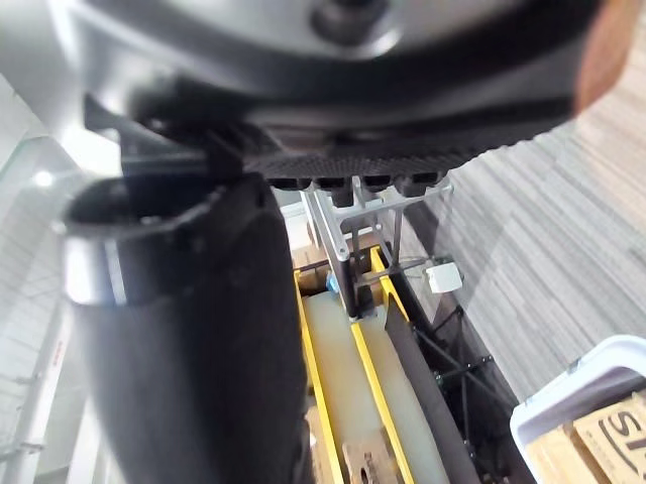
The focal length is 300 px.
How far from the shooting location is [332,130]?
0.200 feet

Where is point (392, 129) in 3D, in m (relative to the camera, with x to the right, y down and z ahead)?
(0.013, -0.024, 0.062)

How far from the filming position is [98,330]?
0.043m

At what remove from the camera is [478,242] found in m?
1.565

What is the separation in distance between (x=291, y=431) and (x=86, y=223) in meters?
0.054

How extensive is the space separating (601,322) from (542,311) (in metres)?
0.260

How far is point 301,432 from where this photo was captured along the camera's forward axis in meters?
0.070

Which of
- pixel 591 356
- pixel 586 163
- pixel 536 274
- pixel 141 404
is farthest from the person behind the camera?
pixel 536 274

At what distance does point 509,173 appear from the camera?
4.001ft

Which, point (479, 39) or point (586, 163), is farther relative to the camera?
point (586, 163)

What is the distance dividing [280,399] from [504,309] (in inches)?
67.56

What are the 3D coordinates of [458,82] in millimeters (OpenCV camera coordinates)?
(22, -29, 53)

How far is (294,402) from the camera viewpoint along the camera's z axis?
0.217ft

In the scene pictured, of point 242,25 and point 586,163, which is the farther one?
point 586,163

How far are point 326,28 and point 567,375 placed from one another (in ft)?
1.681

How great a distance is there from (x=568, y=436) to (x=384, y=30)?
0.565 meters

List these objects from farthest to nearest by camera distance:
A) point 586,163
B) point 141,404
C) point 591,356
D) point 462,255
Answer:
1. point 462,255
2. point 586,163
3. point 591,356
4. point 141,404

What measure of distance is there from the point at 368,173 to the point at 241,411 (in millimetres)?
69

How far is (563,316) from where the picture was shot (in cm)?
114.7

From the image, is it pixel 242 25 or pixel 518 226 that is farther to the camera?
pixel 518 226

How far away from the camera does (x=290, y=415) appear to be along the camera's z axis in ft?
0.213

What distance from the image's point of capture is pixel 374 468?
6.725ft

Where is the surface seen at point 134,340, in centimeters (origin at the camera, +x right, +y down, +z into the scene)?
(-2.7, 1.3, 4.3)
